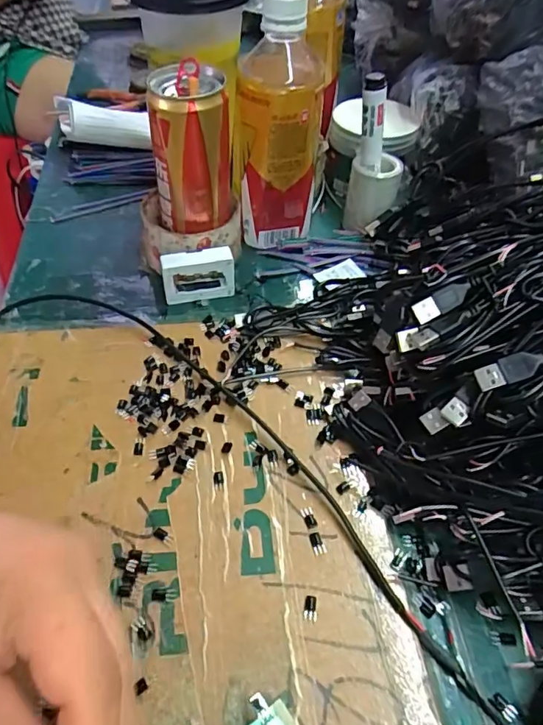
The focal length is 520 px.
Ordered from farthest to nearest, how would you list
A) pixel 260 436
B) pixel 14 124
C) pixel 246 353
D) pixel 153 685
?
pixel 14 124 > pixel 246 353 > pixel 260 436 > pixel 153 685

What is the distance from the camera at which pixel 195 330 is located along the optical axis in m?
0.395

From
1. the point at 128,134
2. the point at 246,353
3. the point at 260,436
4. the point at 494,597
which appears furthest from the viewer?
the point at 128,134

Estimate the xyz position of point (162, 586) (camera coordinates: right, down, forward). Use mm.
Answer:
(-59, 120, 272)

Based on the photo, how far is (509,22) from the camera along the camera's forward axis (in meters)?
0.439

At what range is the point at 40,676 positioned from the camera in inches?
6.03

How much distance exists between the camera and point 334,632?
26.3cm

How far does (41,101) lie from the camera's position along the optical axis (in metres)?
1.058

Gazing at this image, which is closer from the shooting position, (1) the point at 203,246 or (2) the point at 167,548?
(2) the point at 167,548

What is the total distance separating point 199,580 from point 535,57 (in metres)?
0.449

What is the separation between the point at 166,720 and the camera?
0.233m

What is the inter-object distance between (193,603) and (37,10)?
1.265 meters

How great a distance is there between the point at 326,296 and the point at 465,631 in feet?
0.809

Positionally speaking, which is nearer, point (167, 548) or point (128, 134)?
point (167, 548)

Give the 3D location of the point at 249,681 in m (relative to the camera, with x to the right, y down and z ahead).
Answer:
(-0.011, 0.153, 0.247)

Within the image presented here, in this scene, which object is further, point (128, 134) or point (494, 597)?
point (128, 134)

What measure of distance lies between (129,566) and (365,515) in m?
0.136

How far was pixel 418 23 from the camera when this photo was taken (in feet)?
1.797

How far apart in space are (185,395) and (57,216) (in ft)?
0.841

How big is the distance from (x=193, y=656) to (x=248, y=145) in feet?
1.157

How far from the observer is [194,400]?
35.1 centimetres

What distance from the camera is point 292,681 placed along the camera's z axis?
24.8 cm

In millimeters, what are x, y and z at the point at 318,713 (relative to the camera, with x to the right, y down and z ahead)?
(21, 162, 240)
